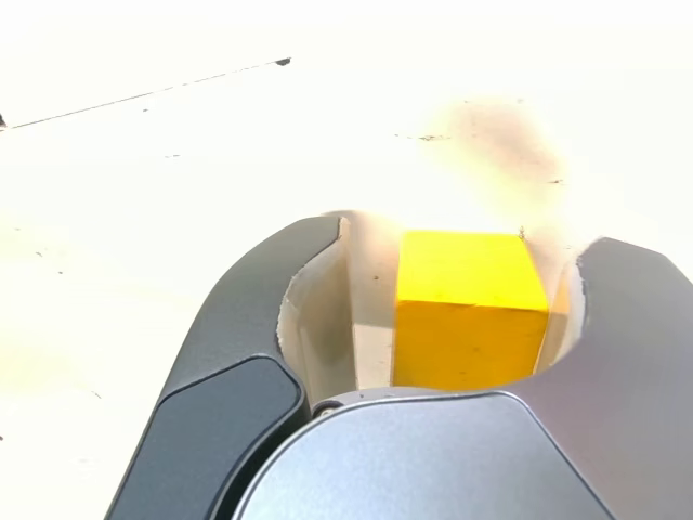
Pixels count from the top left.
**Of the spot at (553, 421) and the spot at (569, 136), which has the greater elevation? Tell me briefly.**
Of the spot at (553, 421) and the spot at (569, 136), the spot at (553, 421) is higher.

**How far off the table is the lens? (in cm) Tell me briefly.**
The lens's height over the table is 13 cm.

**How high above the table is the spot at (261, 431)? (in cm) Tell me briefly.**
Relative to the table, the height of the spot at (261, 431) is 10 cm.

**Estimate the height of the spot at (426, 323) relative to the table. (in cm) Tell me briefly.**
Relative to the table, the height of the spot at (426, 323) is 4 cm.

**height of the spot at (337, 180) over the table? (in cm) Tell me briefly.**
Measured up from the table, the spot at (337, 180) is at 0 cm.

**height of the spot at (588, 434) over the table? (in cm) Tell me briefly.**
Measured up from the table, the spot at (588, 434) is at 9 cm.

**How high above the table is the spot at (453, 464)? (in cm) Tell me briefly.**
The spot at (453, 464) is 10 cm above the table.

